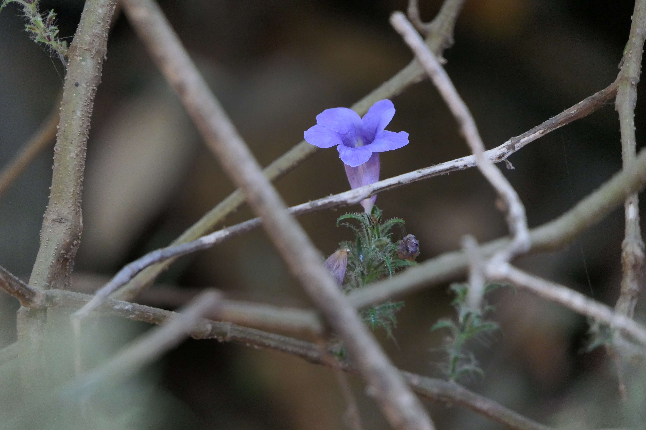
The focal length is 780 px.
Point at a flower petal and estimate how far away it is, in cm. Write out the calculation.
Location: (340, 120)
Opposite edges: (316, 116), (361, 124)
Span in the image = √((361 − 316)² + (124 − 116)²) = 46 px
Real span ≈ 1.4 cm
Distance from the camera = focal length × real span / span in the image = 780 × 1.4 / 46 = 23.7 cm
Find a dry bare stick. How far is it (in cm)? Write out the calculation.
Location: (362, 191)
Opposite edges: (79, 311), (614, 95)
Span in the image = √((614 − 79)² + (311 − 95)²) = 577 px
Real span ≈ 15.2 cm
Distance from the camera = focal length × real span / span in the image = 780 × 15.2 / 577 = 20.5 cm
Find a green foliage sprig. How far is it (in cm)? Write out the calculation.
Location: (373, 262)
Opposite edges: (373, 207), (388, 336)
Span in the image = √((388 − 373)² + (336 − 207)²) = 130 px
Real span ≈ 3.6 cm
Distance from the camera = focal length × real span / span in the image = 780 × 3.6 / 130 = 21.6 cm
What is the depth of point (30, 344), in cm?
20.4
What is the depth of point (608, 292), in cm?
31.7
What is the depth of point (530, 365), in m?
0.316
